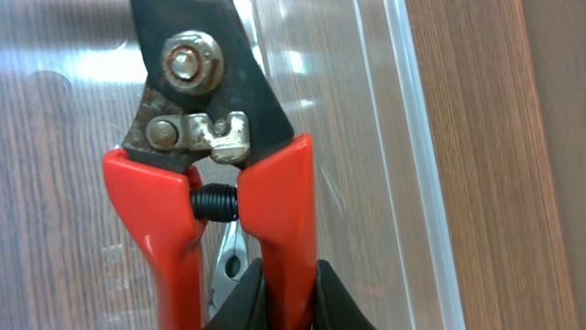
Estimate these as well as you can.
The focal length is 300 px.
Query: quick q: point <144, 312> under 2.9 inches from the cam? True or false?
Result: false
Query: quick q: point <322, 101> under 18 inches from the cam? True or false?
Result: true
Query: quick q: point <137, 306> under 10 inches from the cam? True or false?
Result: true
Query: quick q: point <350, 185> under 20 inches from the cam? True or false?
Result: true
Query: quick q: point <503, 63> under 19 inches from the cam? True or false?
Result: true
Query: quick q: point <85, 130> under 3.5 inches from the cam? True or false?
Result: false
